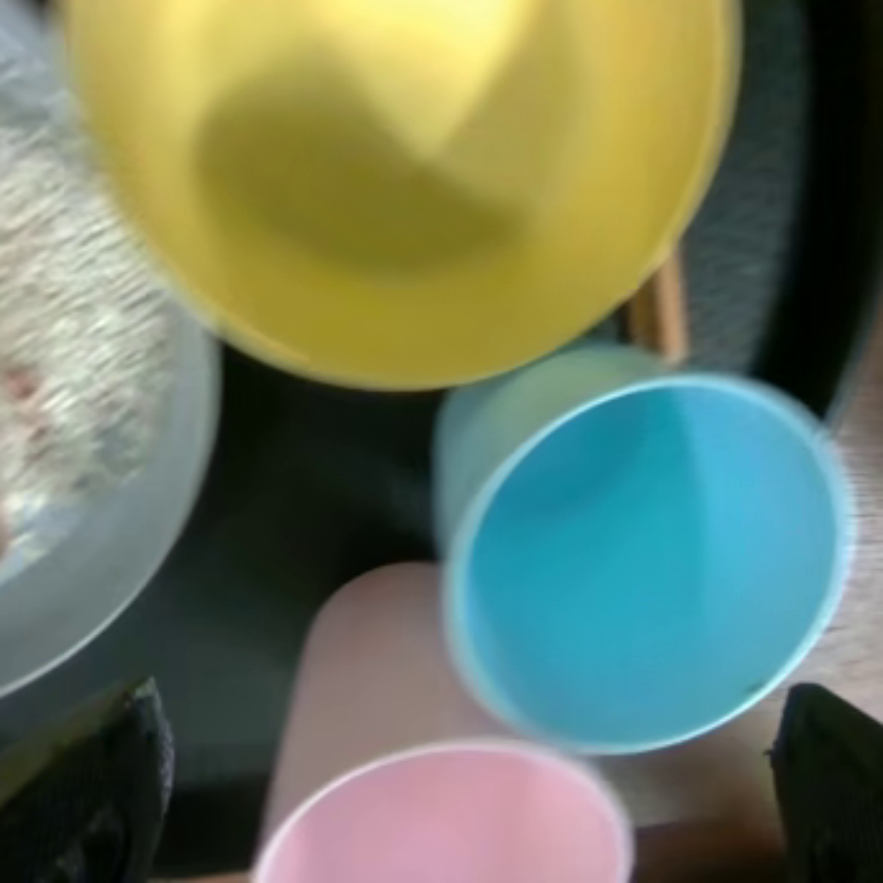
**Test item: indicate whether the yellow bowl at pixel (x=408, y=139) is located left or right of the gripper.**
Left.

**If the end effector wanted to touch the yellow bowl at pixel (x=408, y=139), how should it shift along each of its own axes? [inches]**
Left: 0.6 inches / up: 2.0 inches / forward: 5.3 inches.

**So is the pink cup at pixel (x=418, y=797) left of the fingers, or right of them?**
Left.

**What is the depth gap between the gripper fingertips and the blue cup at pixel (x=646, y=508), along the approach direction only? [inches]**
4.6 inches.

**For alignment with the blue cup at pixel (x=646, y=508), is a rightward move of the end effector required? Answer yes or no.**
Yes.

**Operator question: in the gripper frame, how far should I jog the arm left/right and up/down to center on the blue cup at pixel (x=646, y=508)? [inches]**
Right: 1.8 inches / down: 1.6 inches.

